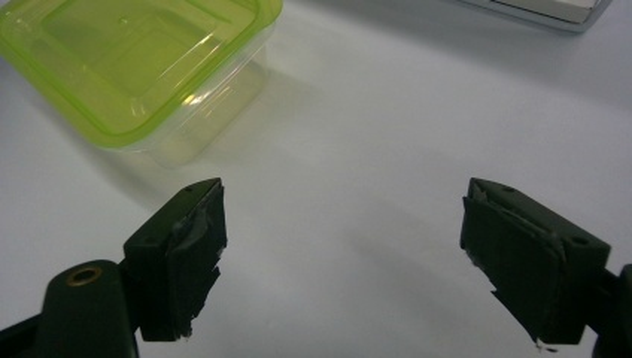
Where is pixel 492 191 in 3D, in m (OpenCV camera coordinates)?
(0.047, 0.003, 0.085)

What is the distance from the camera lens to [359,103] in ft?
0.62

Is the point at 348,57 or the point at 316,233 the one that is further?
the point at 348,57

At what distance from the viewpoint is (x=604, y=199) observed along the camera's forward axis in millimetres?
150

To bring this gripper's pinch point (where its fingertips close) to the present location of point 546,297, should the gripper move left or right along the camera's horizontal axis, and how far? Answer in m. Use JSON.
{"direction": "right", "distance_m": 0.039}

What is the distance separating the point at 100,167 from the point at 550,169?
25.0 centimetres

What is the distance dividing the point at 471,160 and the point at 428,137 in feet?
0.08

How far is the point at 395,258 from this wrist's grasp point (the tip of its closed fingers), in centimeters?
5.9

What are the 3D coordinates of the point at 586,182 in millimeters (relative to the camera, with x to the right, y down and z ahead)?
(130, 2, 154)

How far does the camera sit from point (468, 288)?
0.470 ft

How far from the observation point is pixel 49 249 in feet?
0.59

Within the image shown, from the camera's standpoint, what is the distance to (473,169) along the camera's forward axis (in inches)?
6.48

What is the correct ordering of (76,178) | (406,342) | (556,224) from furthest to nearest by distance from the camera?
(76,178) → (406,342) → (556,224)

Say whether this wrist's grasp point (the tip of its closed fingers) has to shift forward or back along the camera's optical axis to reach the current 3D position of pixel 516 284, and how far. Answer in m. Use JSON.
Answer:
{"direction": "back", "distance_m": 0.038}

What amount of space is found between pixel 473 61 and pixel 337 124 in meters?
0.09

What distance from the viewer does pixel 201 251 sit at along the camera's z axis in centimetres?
7.8

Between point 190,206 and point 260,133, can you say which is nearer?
point 190,206

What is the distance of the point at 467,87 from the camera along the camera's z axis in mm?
184

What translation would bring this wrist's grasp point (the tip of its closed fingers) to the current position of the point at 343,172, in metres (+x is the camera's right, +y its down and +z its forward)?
(0.006, -0.010, 0.061)

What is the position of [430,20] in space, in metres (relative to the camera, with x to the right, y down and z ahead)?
(0.073, -0.102, 0.206)

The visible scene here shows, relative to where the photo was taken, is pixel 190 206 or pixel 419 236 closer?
pixel 190 206

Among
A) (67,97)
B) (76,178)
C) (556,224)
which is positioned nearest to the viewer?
(556,224)

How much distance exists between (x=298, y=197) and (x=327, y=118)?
0.165 ft

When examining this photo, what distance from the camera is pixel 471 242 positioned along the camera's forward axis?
0.09 metres

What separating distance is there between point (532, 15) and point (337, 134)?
137 millimetres

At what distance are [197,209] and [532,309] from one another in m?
0.08

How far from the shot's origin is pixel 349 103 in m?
0.19
